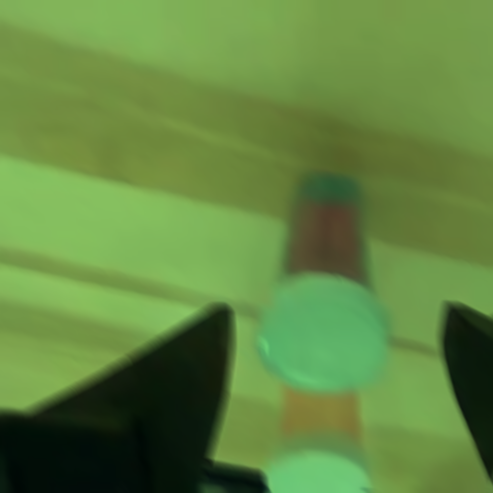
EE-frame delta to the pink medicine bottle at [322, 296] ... 0.01 m to the left, 0.02 m up, 0.02 m back
